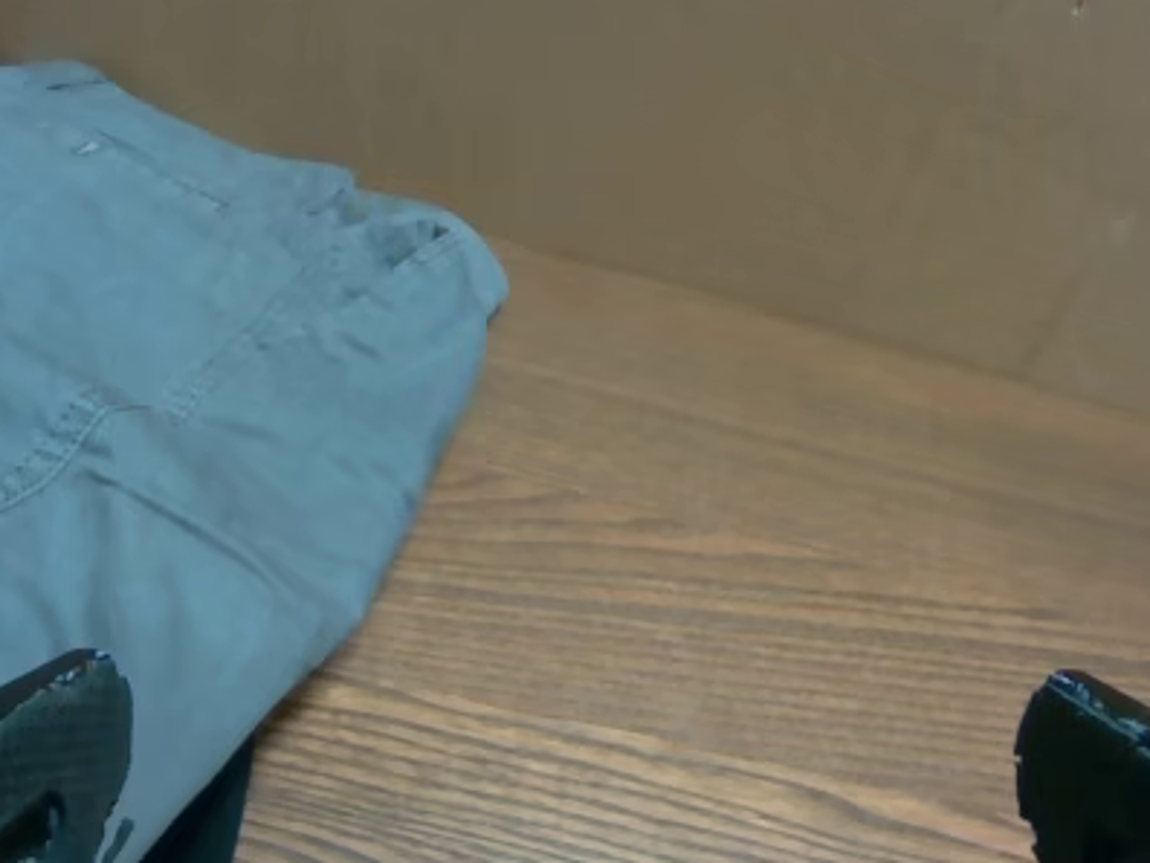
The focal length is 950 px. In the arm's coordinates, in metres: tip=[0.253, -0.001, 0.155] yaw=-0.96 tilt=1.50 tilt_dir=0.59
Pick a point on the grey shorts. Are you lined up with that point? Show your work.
Grey shorts: at (21, 476)
Going straight down, the gripper lands: below the image
Offset right in the image ≈ -0.120 m
Offset up in the image ≈ 0.134 m
Image right, in the arm's axes = (cos(yaw), sin(yaw)) = (cos(-0.96), sin(-0.96)) = (0.574, -0.819)
Image up, in the arm's axes = (-sin(yaw), cos(yaw)) = (0.819, 0.574)
Move = offset right * image right + offset up * image up = -0.120 * (0.574, -0.819) + 0.134 * (0.819, 0.574) = (0.041, 0.175) m
Target = tip + move = (0.253, -0.001) + (0.041, 0.175) = (0.294, 0.174) m
Length of the move = sqrt(0.041^2 + 0.175^2) = 0.180 m
Lined up (within 0.02 m)? 0.180 >= 0.02, so no
